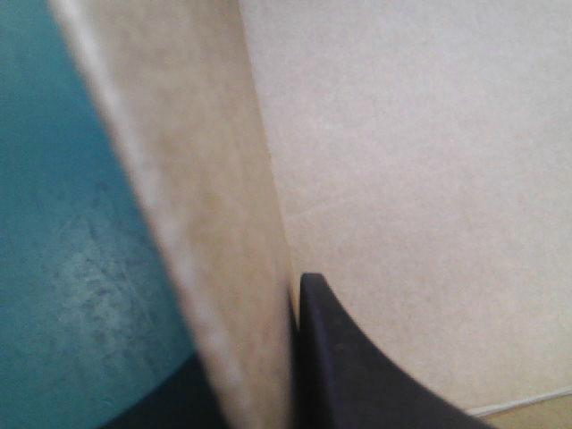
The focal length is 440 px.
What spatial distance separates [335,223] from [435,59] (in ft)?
0.25

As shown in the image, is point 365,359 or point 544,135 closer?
point 365,359

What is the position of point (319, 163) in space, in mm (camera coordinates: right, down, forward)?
(15, -12, 180)

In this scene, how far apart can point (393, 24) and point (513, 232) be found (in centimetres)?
9.8

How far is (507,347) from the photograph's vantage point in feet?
0.62

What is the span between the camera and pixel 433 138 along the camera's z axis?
17.9 cm

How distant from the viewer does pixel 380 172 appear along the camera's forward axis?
0.591 feet

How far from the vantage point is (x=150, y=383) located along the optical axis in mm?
193

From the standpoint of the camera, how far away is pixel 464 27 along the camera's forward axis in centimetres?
17.3

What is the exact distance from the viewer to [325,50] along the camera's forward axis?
0.17 metres

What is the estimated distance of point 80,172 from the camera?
18.1cm

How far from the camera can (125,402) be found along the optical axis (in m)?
0.19

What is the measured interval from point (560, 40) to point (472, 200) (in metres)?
0.07

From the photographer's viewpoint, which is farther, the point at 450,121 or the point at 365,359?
the point at 450,121

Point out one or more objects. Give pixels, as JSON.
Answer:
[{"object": "board", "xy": [192, 188]}]

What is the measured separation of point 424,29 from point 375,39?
0.02 m

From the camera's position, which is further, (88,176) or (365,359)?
(88,176)

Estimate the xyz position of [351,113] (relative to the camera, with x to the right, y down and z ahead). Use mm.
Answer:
(28, -32, 177)
